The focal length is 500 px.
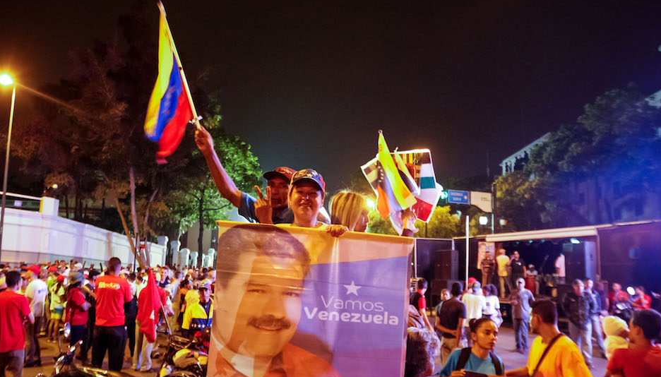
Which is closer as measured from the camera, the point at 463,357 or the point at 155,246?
the point at 463,357

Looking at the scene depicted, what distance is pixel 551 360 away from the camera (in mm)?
4387

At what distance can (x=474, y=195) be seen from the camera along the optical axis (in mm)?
29735

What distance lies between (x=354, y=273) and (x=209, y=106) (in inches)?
1182

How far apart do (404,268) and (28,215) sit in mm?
30641

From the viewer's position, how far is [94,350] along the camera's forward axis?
30.8 feet

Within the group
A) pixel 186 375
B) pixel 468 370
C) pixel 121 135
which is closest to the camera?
pixel 468 370

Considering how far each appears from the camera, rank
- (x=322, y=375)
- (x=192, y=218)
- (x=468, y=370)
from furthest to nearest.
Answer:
1. (x=192, y=218)
2. (x=468, y=370)
3. (x=322, y=375)

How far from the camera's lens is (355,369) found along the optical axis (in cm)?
211

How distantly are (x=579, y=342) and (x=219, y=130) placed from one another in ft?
86.6

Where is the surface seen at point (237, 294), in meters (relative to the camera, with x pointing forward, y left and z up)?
(2.16, 0.40, -0.46)

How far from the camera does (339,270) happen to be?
86.3 inches

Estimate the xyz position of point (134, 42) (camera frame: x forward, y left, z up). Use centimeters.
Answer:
(2838, 1118, 831)

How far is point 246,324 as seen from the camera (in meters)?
2.12

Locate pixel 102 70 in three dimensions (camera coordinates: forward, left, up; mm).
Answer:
(27586, 12674, 6537)

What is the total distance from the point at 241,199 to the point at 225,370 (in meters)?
1.81

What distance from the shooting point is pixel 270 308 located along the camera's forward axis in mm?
2133

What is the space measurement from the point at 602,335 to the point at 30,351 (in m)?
14.7

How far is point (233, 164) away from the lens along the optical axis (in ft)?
119

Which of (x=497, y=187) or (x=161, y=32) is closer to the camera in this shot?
(x=161, y=32)

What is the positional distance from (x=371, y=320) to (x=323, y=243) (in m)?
0.40

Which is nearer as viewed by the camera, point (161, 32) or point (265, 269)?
point (265, 269)

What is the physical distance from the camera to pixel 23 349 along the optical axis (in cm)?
783
